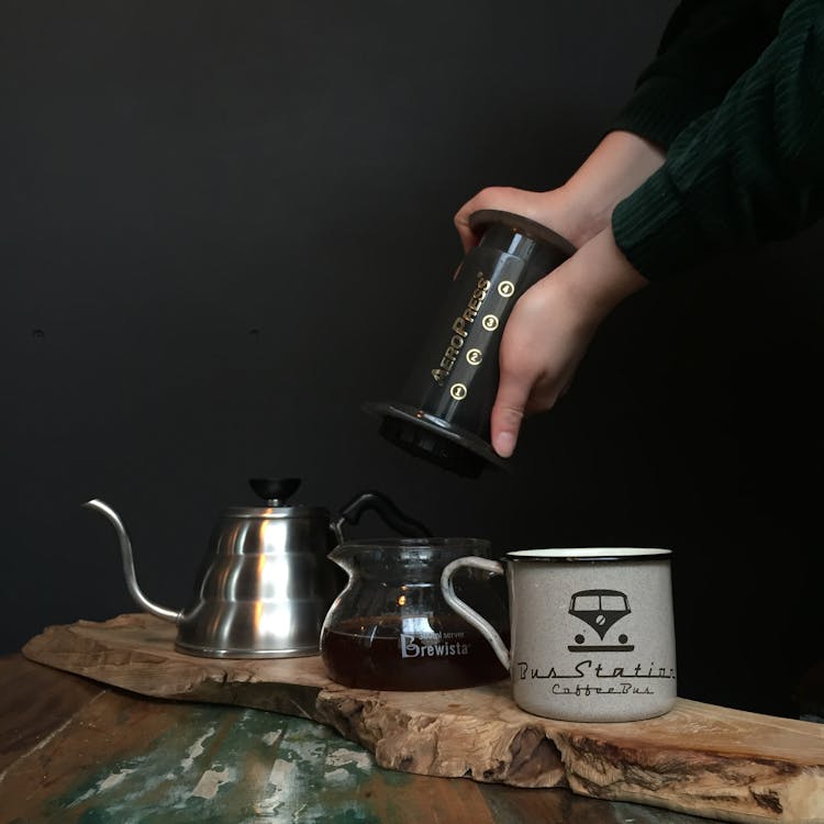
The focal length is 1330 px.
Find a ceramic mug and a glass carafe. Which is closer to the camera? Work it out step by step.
Ceramic mug: pixel (583, 631), depth: about 72.8 cm
Glass carafe: pixel (411, 616), depth: about 81.7 cm
Depths: 72.8 < 81.7
Closer to the camera: ceramic mug
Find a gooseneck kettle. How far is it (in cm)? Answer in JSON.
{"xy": [262, 574], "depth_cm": 94.4}
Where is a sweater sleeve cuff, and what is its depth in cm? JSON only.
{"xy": [657, 230], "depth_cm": 80.7}
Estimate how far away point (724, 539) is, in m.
1.197
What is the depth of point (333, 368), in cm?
122.5
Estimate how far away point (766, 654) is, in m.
1.198
